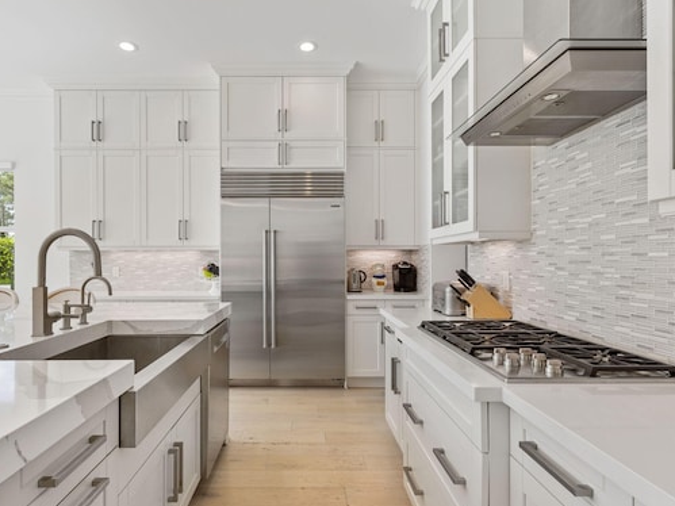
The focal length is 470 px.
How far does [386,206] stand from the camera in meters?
4.52

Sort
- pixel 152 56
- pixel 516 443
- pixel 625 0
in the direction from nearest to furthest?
pixel 516 443, pixel 625 0, pixel 152 56

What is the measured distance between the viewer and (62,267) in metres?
4.67

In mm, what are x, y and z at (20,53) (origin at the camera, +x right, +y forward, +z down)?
(-2692, 3862, -1696)

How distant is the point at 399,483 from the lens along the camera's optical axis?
249 cm

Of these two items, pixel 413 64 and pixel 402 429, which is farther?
pixel 413 64

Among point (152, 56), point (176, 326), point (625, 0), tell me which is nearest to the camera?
point (625, 0)

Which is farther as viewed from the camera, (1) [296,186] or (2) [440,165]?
(1) [296,186]

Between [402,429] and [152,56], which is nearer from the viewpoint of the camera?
[402,429]

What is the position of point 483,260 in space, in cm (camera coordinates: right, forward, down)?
(92, 302, 5)

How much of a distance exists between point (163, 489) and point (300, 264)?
8.97 feet

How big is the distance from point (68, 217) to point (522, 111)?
4.18 meters

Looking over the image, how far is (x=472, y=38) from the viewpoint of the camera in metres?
2.24

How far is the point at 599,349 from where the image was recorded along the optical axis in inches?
63.3

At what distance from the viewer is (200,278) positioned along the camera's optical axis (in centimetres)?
469

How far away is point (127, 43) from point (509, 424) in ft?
12.9

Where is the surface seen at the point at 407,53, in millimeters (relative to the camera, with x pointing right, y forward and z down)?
(588, 4056, -1688)

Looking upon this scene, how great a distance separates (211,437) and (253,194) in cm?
236

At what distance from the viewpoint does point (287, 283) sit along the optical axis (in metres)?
4.21

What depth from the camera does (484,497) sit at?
1.25m

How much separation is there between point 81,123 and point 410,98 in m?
3.14

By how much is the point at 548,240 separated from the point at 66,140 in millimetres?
4243

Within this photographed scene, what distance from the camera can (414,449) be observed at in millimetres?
2077
